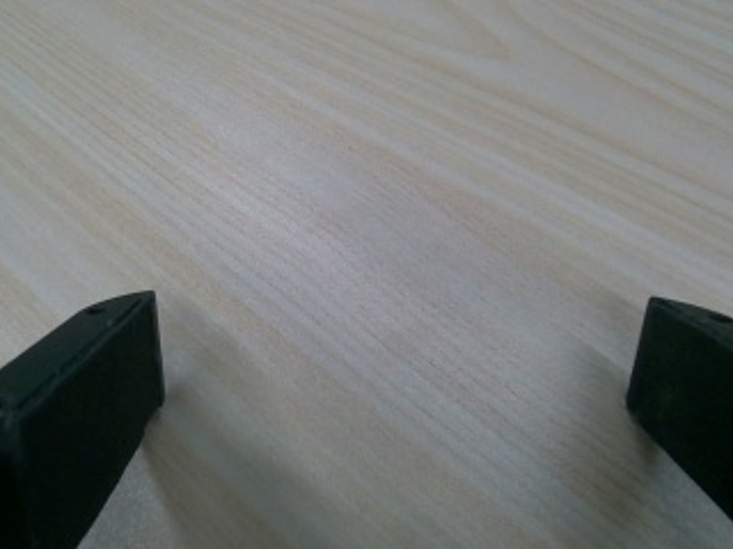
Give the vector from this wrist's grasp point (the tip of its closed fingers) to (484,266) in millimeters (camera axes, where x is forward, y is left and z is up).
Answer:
(1, -22, 8)

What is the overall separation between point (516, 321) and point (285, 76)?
9.1 centimetres

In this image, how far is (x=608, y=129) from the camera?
0.134m

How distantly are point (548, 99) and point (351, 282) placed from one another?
78 millimetres

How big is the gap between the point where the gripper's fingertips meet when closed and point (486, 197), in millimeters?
37

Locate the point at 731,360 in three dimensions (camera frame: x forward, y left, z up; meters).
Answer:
(0.067, -0.048, -0.011)

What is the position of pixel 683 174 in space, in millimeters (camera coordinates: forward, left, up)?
(127, -79, 25)

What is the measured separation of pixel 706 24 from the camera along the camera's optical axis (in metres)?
0.154

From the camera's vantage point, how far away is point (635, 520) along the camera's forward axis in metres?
0.091

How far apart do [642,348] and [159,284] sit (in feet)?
0.312

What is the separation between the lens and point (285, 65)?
0.461ft

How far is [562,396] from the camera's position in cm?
10.0

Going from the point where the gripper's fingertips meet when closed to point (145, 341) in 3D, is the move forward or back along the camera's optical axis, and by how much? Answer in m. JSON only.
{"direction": "back", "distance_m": 0.039}

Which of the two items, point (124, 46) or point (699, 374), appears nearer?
point (699, 374)

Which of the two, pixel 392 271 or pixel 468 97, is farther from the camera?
pixel 468 97

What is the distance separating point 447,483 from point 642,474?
36 millimetres

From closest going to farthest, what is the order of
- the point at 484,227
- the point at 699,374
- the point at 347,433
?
the point at 699,374 < the point at 347,433 < the point at 484,227

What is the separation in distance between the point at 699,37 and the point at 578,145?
0.061 metres

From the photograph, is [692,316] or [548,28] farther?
[548,28]

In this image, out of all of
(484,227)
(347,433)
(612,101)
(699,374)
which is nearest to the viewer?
(699,374)

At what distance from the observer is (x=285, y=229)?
0.379 feet

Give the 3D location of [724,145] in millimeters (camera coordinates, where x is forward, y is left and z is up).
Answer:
(132, -93, 34)

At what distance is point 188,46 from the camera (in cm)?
14.3

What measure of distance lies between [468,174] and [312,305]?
0.169 feet

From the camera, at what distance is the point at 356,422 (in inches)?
3.79

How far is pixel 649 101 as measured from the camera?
13.9cm

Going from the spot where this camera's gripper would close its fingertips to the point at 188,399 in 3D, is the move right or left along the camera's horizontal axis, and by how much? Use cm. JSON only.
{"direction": "left", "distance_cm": 3.9}
